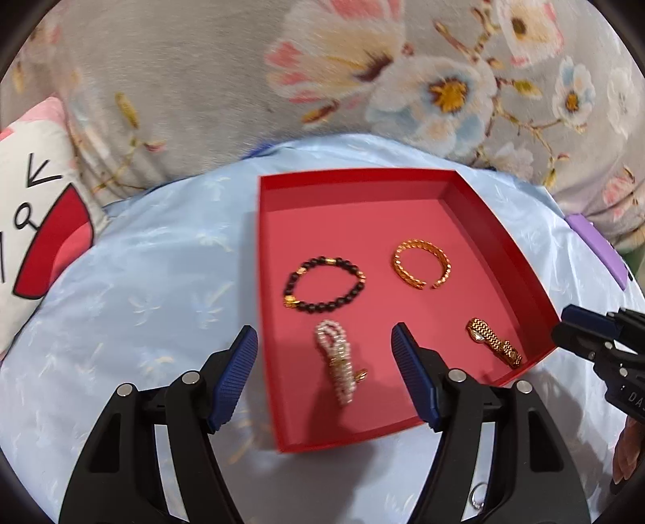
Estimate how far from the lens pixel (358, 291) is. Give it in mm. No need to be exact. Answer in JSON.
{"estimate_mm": 207}

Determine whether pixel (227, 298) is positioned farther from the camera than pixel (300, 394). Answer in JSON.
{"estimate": true}

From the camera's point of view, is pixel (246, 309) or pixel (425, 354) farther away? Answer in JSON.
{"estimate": "pixel (246, 309)"}

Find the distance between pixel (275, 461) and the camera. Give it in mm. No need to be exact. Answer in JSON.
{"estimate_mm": 120}

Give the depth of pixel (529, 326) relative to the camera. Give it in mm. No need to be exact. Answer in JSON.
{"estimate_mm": 174}

